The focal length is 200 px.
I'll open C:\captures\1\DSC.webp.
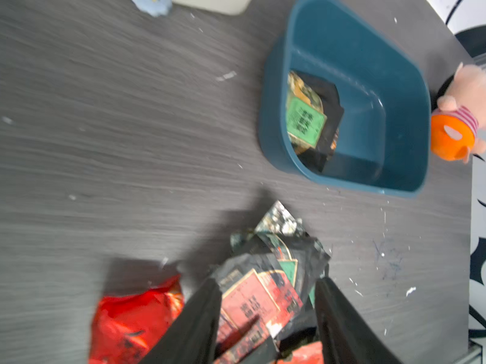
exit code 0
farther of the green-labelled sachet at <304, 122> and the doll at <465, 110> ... The doll.
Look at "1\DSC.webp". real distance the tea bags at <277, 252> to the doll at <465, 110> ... 42.1 centimeters.
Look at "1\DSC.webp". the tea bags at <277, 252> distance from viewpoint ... 18.9 centimeters.
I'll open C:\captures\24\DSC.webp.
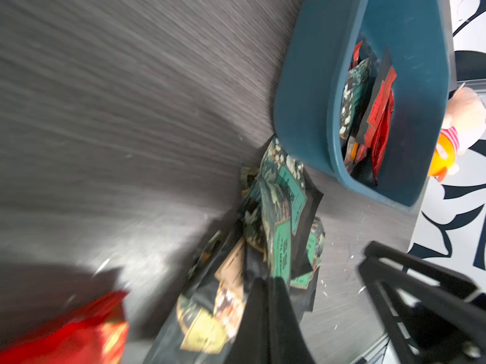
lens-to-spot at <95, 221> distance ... 11.0 centimeters.
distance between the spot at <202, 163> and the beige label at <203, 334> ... 10.4 centimeters.
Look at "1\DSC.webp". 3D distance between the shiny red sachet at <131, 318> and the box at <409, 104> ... 38.4 centimeters.
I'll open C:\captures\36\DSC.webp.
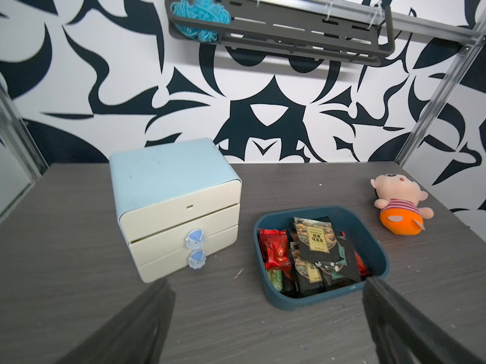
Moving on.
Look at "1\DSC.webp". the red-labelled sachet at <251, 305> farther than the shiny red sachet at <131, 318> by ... 3.2 centimeters.
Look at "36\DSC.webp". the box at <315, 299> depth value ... 30.1 centimeters.
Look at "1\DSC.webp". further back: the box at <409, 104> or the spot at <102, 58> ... The box at <409, 104>.
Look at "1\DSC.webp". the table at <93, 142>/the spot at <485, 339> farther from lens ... The spot at <485, 339>.
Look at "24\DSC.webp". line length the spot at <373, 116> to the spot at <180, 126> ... 18.7 centimeters.
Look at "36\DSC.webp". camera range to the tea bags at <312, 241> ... 37.0 centimeters.
